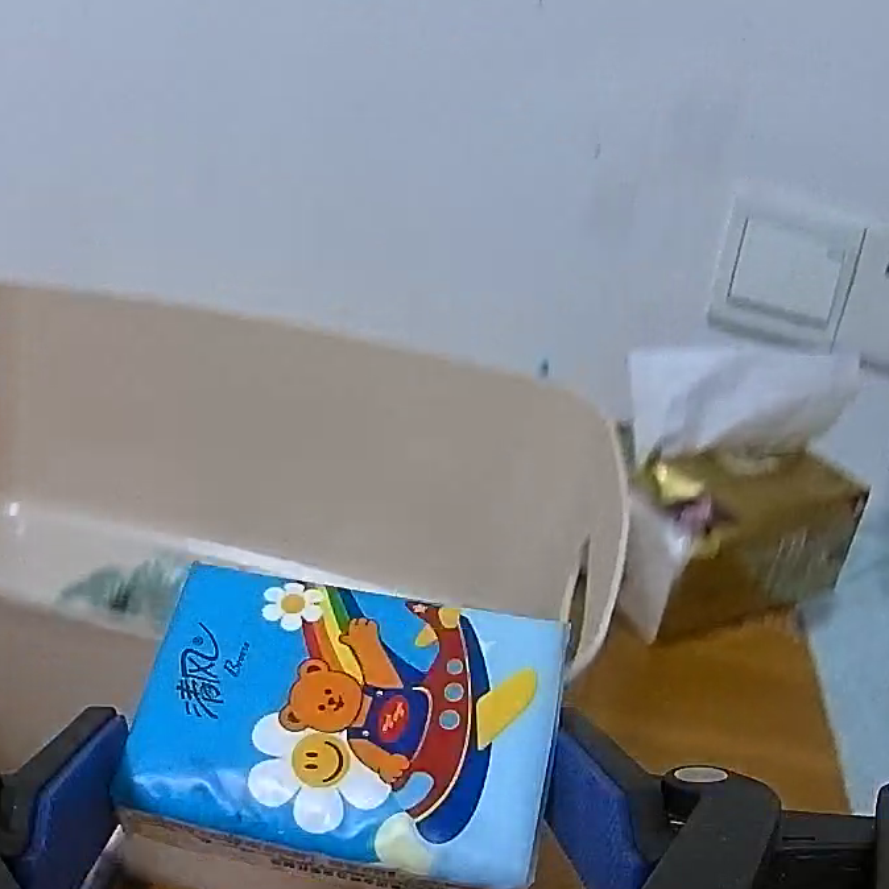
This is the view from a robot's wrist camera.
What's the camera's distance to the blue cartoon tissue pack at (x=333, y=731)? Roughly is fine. It's 13 cm away.
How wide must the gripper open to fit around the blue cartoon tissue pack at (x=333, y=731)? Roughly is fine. My estimate is 6 cm.
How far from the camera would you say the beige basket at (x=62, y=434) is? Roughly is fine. 44 cm.
